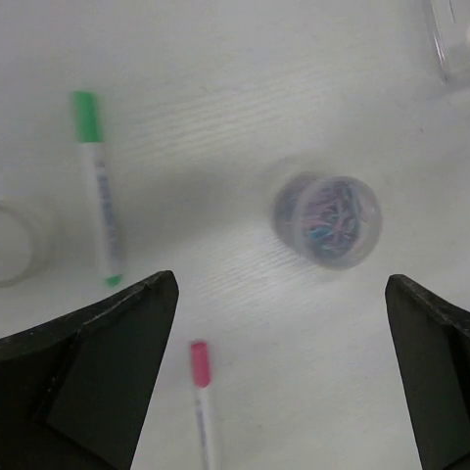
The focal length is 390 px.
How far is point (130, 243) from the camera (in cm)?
25.3
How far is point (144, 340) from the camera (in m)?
0.12
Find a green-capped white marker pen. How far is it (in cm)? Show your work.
Position in the image: (83, 100)
Edges: (83, 91), (113, 286)
Size in the image = √((113 - 83)² + (286 - 91)²) = 197 px
Physical size ≈ 12.4 cm
Distance = focal length · physical size / size in the image = 390 · 12.4 / 197 = 24.5 cm
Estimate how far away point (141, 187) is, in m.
0.25
